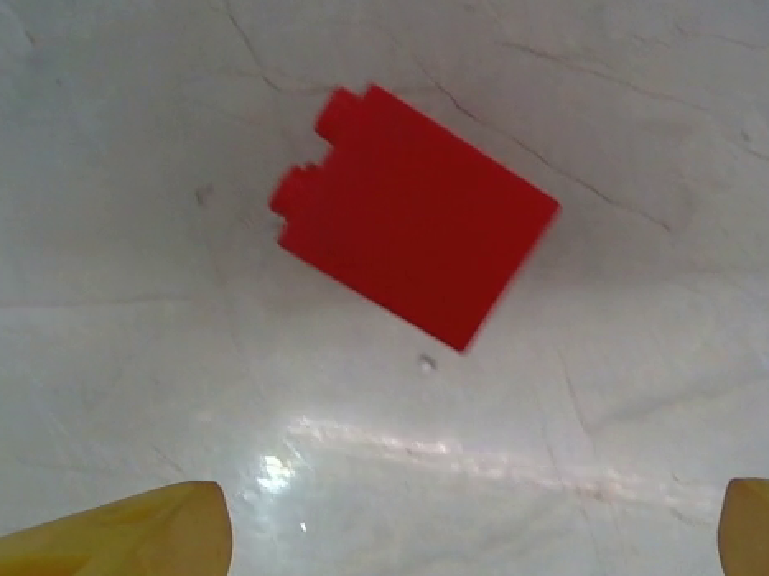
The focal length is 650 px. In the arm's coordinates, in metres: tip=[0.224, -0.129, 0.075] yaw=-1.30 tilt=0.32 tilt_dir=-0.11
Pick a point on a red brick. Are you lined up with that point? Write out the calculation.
Red brick: pixel (415, 236)
Where the gripper would land: (440, 385)
Error right in the picture ≈ -0.007 m
Error up in the picture ≈ 0.038 m
Picture right, in the arm's axes = (cos(yaw), sin(yaw)) = (cos(-1.30), sin(-1.30)) = (0.267, -0.964)
Picture up, in the arm's axes = (-sin(yaw), cos(yaw)) = (0.964, 0.267)
Move = error right × picture right + error up × picture up = -0.007 × (0.267, -0.964) + 0.038 × (0.964, 0.267) = (0.035, 0.017) m
Goal = tip + move = (0.224, -0.129) + (0.035, 0.017) = (0.259, -0.112) m
Length of the move = √(0.035² + 0.017²) = 0.039 m
Lined up (within 0.02 m)? 0.039 ≥ 0.02, so no
